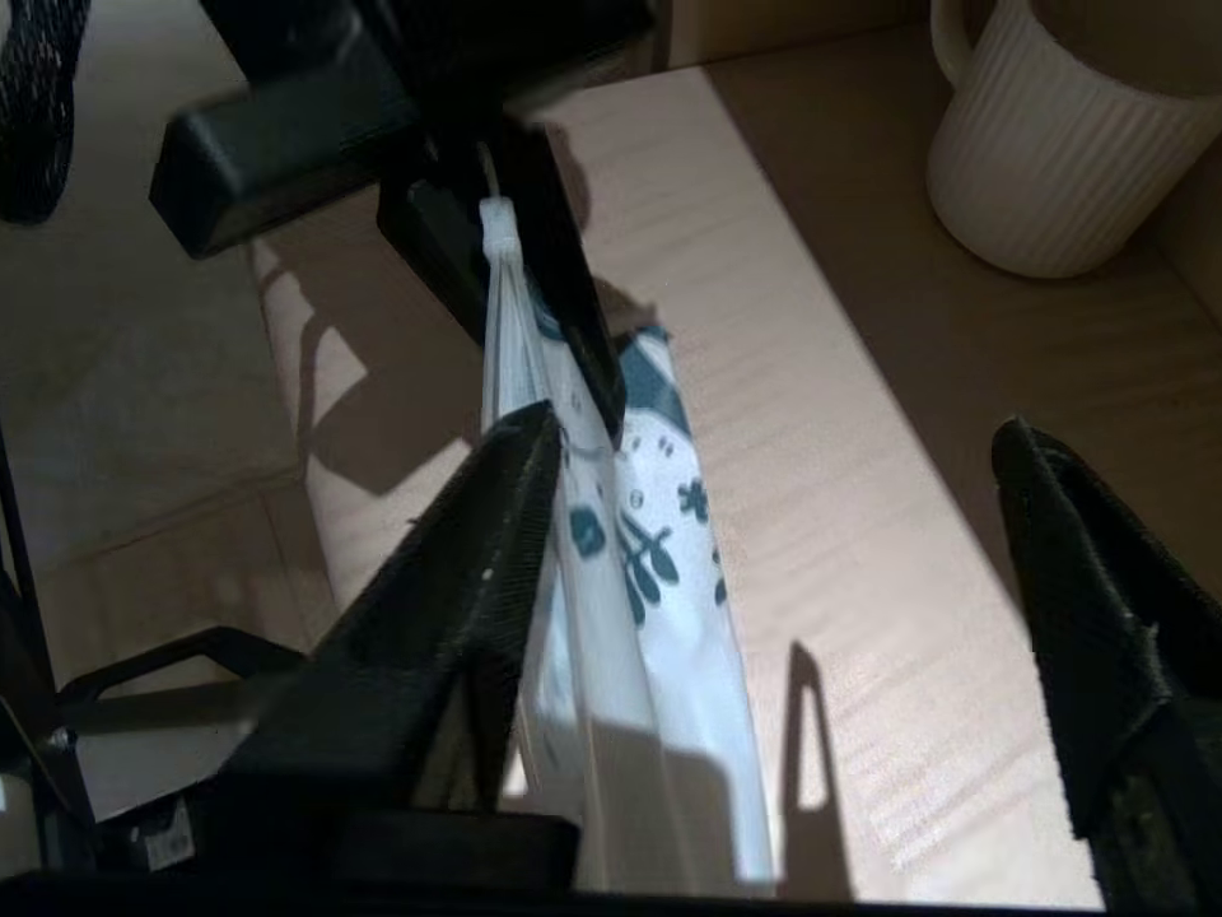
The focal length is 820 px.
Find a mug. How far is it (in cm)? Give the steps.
Location: (1076, 127)
Opposite edges: (933, 140), (1213, 140)
Span in pixels = 1213 - 933 = 280 px
True span ≈ 10.0 cm
Distance = focal length × true span / span in pixels = 820 × 10.0 / 280 = 29.3 cm
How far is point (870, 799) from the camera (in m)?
0.25
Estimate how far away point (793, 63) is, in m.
0.38
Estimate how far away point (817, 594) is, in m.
0.28
